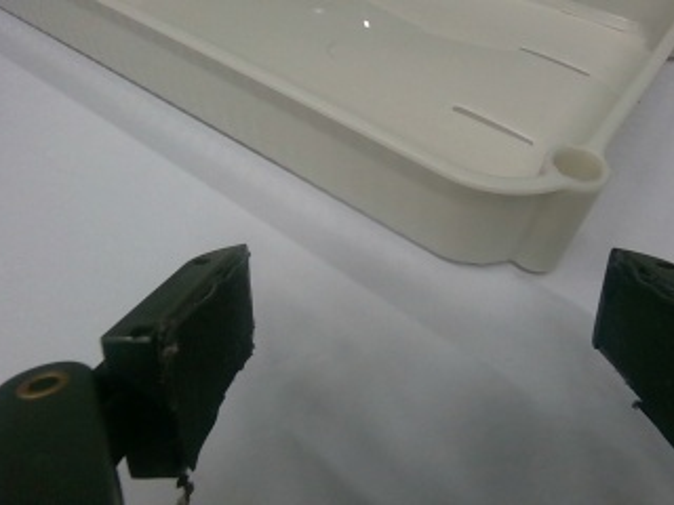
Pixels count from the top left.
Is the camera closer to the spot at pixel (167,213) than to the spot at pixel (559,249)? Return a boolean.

False

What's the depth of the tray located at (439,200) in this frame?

122mm

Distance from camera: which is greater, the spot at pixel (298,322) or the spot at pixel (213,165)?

The spot at pixel (213,165)

